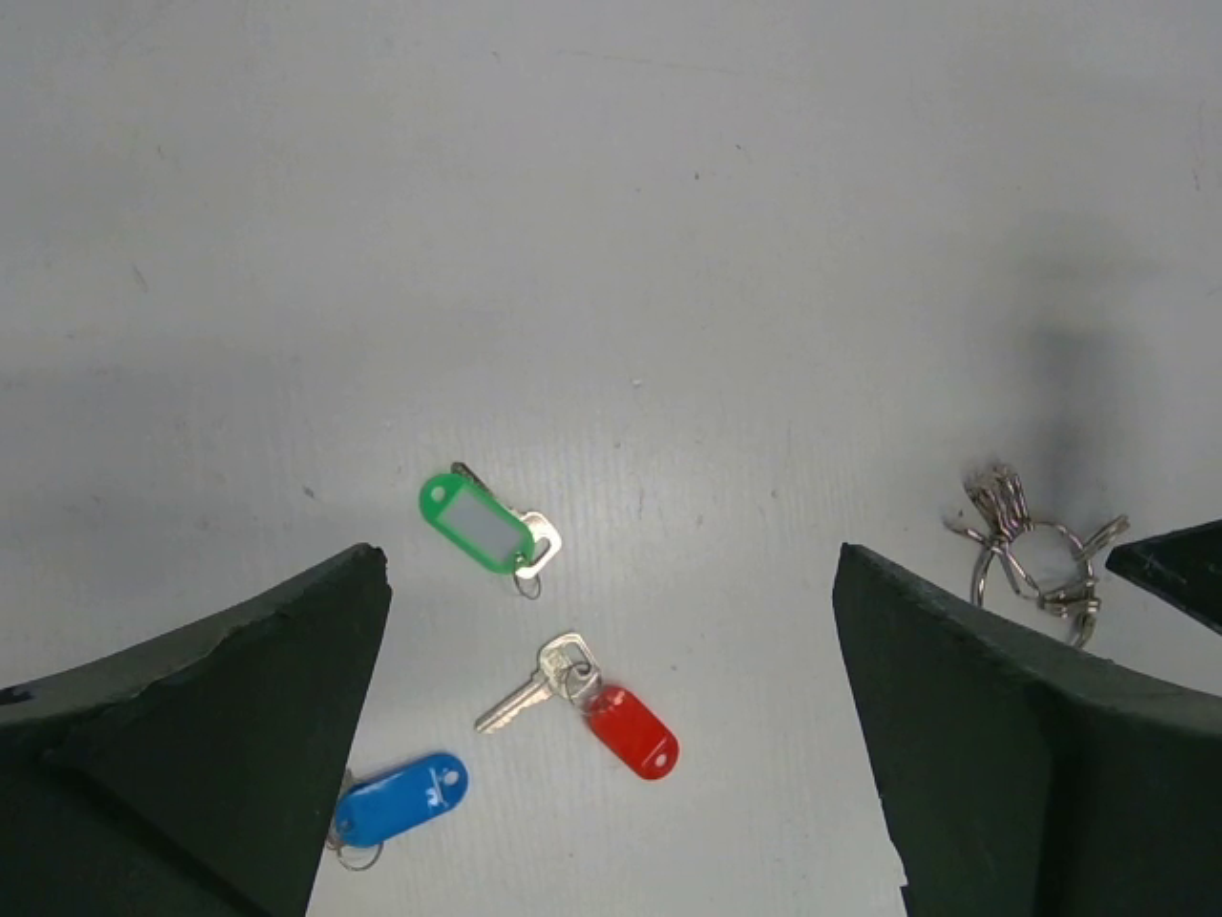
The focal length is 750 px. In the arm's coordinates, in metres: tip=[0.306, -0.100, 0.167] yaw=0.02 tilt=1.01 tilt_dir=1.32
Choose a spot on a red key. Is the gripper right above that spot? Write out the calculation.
Red key: pixel (625, 725)
Going straight down, the gripper lands at: (472, 540)
Gap right in the image ~ 0.063 m
Gap up in the image ~ -0.074 m
Image right, in the arm's axes = (cos(yaw), sin(yaw)) = (cos(0.02), sin(0.02)) = (1.000, 0.020)
Image up, in the arm's axes = (-sin(yaw), cos(yaw)) = (-0.020, 1.000)
Move = gap right * image right + gap up * image up = 0.063 * (1.000, 0.020) + (-0.074) * (-0.020, 1.000) = (0.064, -0.073) m
New position = tip + move = (0.306, -0.100) + (0.064, -0.073) = (0.370, -0.173) m
Length of the move = sqrt(0.064**2 + (-0.073)**2) = 0.097 m
Lined up (within 0.02 m)? 0.097 >= 0.02, so no
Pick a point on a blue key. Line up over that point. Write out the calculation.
Blue key: pixel (384, 807)
Going straight down, the gripper lands at: (472, 540)
Gap right in the image ~ -0.030 m
Gap up in the image ~ -0.095 m
Image right, in the arm's axes = (cos(yaw), sin(yaw)) = (cos(0.02), sin(0.02)) = (1.000, 0.020)
Image up, in the arm's axes = (-sin(yaw), cos(yaw)) = (-0.020, 1.000)
Move = gap right * image right + gap up * image up = -0.030 * (1.000, 0.020) + (-0.095) * (-0.020, 1.000) = (-0.028, -0.096) m
New position = tip + move = (0.306, -0.100) + (-0.028, -0.096) = (0.278, -0.196) m
Length of the move = sqrt((-0.028)**2 + (-0.096)**2) = 0.100 m
Lined up already (within 0.02 m)? 0.100 >= 0.02, so no
